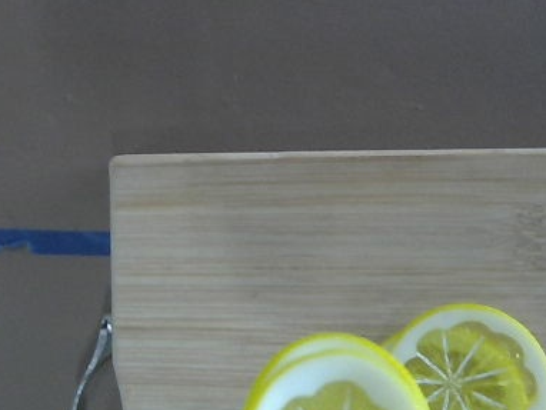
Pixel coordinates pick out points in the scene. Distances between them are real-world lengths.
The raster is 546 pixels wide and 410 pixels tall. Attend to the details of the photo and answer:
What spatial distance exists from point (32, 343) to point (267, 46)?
160 mm

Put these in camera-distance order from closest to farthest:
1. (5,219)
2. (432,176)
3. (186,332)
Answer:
(432,176) < (186,332) < (5,219)

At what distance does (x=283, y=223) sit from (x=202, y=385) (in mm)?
71

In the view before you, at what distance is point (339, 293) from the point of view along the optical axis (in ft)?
0.819

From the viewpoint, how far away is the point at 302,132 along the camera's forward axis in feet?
0.858

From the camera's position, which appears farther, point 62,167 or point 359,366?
point 62,167

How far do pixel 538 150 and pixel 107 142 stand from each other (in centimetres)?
16.8

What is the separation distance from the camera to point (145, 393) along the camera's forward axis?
10.44 inches

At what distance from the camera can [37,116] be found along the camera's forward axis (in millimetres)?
276

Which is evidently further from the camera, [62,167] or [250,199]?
[62,167]

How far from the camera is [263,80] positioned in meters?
0.261

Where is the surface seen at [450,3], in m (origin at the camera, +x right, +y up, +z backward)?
(0.068, 0.077, -0.248)

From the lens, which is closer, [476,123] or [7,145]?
[476,123]

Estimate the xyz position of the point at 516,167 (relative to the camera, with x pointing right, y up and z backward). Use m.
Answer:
(0.087, 0.013, -0.235)

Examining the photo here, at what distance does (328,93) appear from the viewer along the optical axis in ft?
0.847

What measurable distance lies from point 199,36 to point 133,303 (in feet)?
0.358

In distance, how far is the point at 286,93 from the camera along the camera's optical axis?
261 millimetres

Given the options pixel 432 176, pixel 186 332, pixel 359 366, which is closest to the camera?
pixel 359 366

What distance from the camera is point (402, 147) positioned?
0.256 meters

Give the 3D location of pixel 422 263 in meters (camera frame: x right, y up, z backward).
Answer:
(0.055, -0.021, -0.244)

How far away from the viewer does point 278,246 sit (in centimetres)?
25.1

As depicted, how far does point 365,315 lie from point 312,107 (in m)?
0.082

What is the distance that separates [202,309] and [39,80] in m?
0.117
